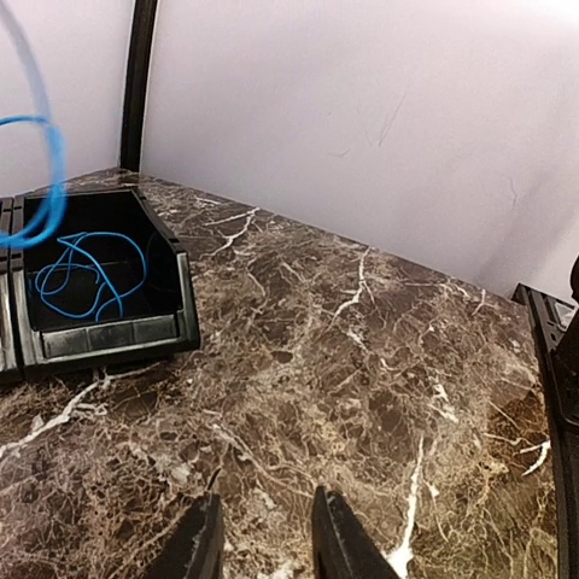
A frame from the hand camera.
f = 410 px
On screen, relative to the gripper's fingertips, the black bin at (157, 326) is higher.
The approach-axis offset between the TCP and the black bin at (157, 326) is 172 mm.
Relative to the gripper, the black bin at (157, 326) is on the left.
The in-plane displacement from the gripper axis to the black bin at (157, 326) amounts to 70 mm to the left and 42 mm down.
